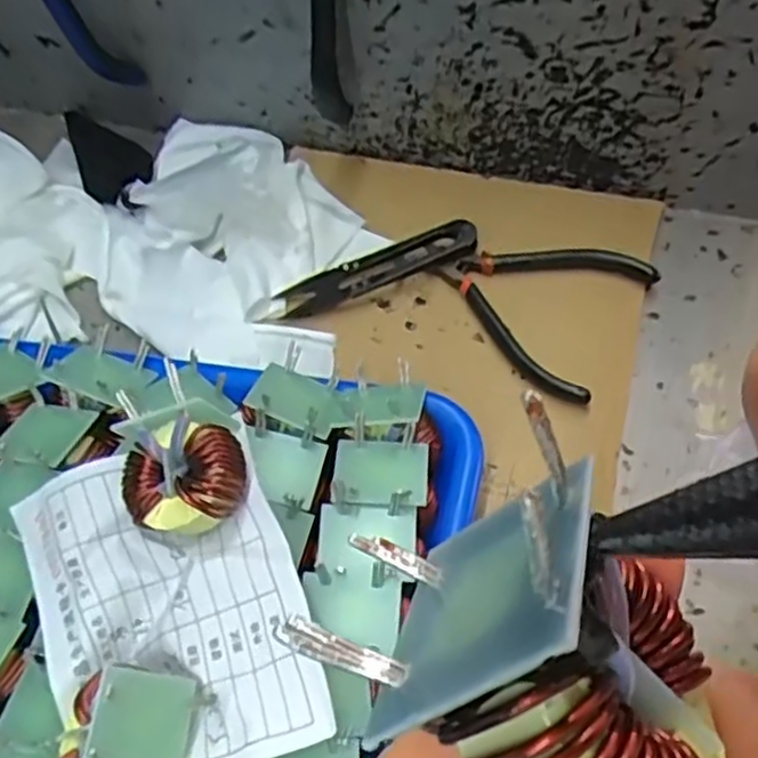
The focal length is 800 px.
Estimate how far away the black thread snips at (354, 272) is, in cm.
40.0
